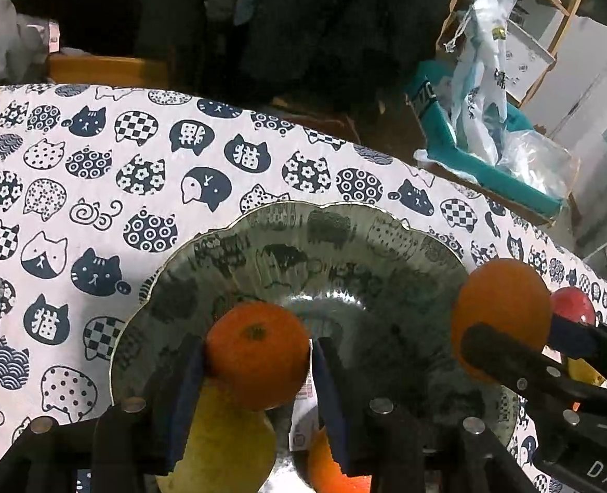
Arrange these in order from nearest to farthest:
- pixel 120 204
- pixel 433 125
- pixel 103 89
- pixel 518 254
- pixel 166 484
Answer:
pixel 166 484, pixel 120 204, pixel 103 89, pixel 518 254, pixel 433 125

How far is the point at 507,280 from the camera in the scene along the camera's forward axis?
0.415 feet

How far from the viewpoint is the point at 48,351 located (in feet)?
0.499

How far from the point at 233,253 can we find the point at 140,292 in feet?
0.238

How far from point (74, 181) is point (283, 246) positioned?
180 mm

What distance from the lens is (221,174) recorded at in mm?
242

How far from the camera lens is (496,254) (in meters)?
0.268

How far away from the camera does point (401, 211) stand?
0.872 ft

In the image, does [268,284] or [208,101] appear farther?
[208,101]

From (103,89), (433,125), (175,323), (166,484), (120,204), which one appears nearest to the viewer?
(166,484)

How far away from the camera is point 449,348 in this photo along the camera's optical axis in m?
0.220

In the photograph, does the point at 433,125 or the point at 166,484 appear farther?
the point at 433,125

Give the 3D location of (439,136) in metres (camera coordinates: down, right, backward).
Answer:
(-0.163, 0.207, -0.428)

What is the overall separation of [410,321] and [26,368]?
28.1 cm

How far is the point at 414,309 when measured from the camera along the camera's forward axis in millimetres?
235

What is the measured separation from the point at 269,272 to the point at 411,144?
374mm

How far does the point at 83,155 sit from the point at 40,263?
0.327 ft

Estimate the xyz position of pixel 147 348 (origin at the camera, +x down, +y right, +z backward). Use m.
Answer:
(0.064, -0.097, -0.176)

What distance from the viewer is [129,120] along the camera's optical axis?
23.5cm

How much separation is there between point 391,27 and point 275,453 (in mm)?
556

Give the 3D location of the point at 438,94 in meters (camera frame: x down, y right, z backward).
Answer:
(-0.279, 0.257, -0.506)

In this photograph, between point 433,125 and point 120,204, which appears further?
point 433,125

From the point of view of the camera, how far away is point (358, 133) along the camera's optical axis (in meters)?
0.651
